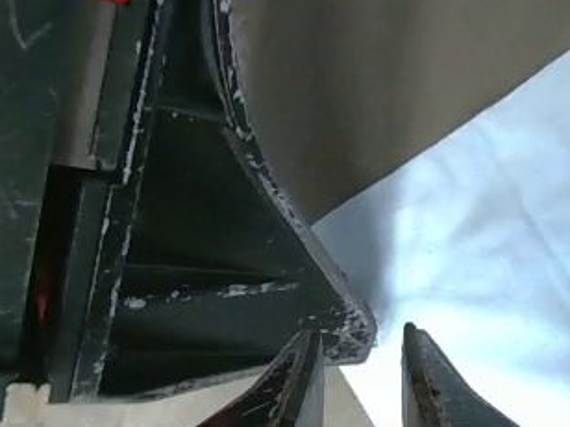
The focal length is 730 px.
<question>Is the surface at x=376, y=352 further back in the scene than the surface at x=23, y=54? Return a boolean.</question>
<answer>true</answer>
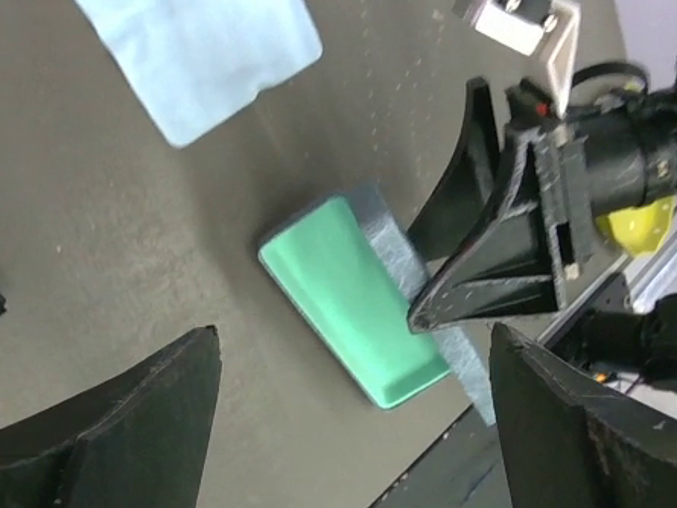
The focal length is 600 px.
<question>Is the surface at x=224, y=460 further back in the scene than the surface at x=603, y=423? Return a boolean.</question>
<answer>true</answer>
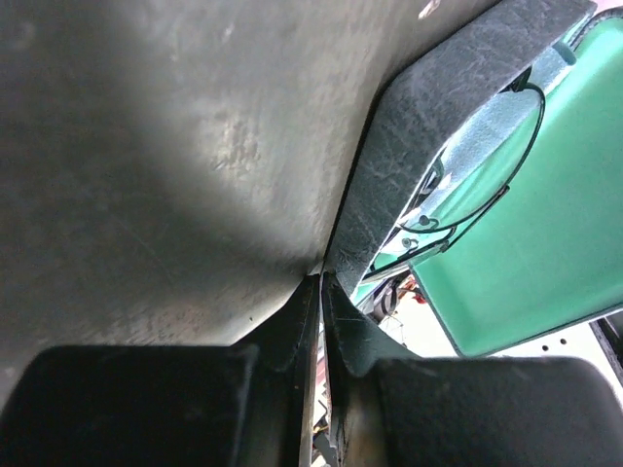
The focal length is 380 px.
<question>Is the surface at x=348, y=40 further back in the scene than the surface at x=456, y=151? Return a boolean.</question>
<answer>false</answer>
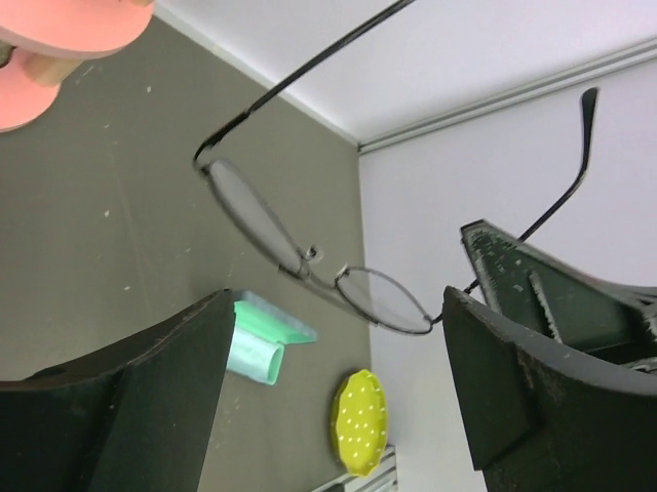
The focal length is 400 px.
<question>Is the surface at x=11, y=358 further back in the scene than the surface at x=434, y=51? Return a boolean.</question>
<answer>false</answer>
